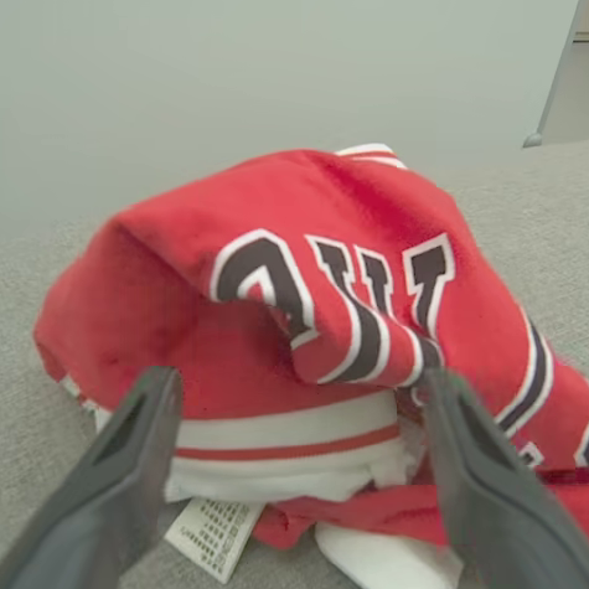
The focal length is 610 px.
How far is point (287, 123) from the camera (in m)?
0.751
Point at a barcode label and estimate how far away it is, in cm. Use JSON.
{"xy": [208, 532], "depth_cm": 18.7}
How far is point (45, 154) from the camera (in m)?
0.622
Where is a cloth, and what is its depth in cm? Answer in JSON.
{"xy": [292, 278], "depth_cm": 12.1}
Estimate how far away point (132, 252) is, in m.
0.135
